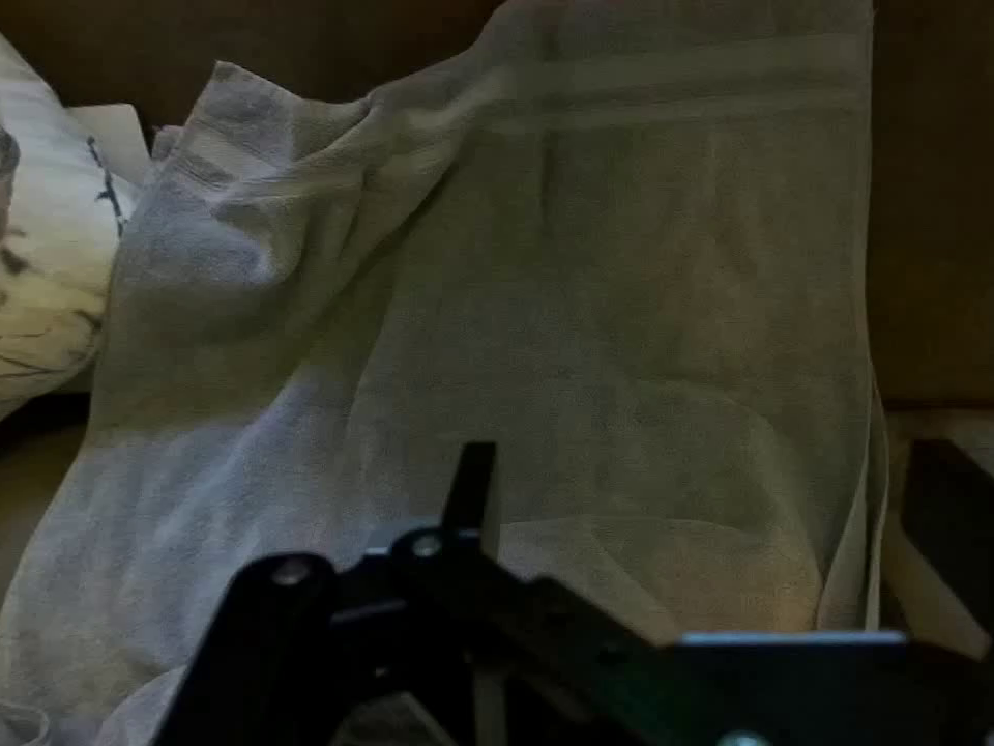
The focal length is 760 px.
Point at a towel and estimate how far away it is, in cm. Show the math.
Pixel: (519, 255)
Edge pixels: (94, 379), (866, 356)
Span in the image = sqrt((866 - 94)^2 + (379 - 356)^2) = 772 px
Actual span ≈ 76.2 cm
Distance from the camera = focal length * actual span / span in the image = 760 * 76.2 / 772 = 75.0 cm
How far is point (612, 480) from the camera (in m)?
0.716
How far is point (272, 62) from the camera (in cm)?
73.1
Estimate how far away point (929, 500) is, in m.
0.150
